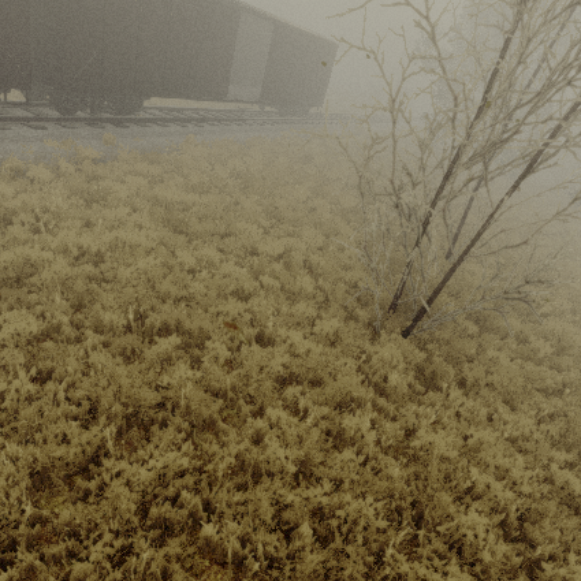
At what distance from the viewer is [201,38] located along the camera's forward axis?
16.5 metres

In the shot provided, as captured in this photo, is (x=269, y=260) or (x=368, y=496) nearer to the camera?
(x=368, y=496)

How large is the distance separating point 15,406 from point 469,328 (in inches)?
324

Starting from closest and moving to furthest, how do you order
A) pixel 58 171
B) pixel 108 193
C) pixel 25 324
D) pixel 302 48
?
1. pixel 25 324
2. pixel 108 193
3. pixel 58 171
4. pixel 302 48

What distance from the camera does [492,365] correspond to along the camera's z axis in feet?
28.1

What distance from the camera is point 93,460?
5.06 meters

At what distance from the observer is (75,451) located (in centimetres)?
476

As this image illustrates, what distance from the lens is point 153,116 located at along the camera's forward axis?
17.2 m

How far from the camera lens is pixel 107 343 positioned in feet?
22.0

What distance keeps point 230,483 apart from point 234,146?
15.5 meters

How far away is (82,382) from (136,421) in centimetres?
92

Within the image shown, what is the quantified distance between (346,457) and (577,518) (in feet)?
10.9

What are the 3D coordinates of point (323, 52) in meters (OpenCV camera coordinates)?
(1.95, -13.72, 25.12)

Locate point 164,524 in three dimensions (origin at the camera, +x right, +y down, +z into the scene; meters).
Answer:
(-1.30, 2.43, 4.65)

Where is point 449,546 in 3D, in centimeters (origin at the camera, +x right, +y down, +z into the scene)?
(193, 309, 518)

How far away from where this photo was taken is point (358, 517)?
16.0ft

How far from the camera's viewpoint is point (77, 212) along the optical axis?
9791 mm

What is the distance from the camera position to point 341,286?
9.17 meters

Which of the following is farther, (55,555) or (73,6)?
(73,6)

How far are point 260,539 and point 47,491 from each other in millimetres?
2277

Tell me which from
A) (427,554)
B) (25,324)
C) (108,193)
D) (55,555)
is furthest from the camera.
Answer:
(108,193)

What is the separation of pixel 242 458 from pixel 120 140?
12709 mm

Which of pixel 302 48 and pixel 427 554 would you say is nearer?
pixel 427 554
